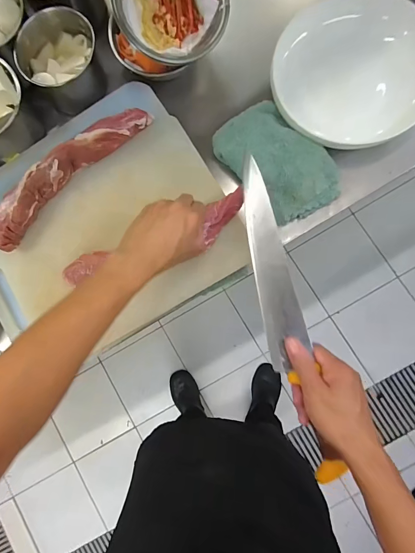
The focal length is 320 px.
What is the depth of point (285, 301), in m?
0.391
